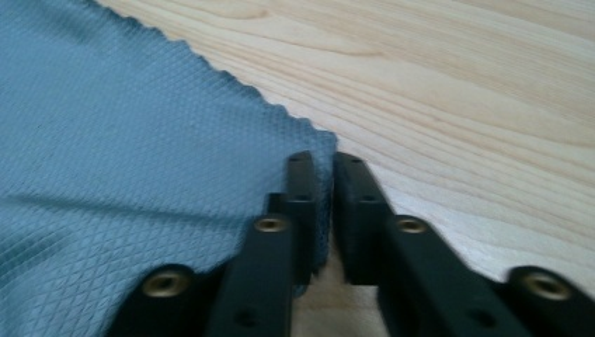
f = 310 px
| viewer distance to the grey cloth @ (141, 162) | 4.2 inches |
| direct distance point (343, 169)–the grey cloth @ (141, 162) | 2.7 inches |
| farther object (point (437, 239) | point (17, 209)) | point (17, 209) |
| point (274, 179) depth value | 3.9 inches |
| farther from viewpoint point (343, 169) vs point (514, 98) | point (514, 98) |
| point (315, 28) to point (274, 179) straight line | 3.7 inches |
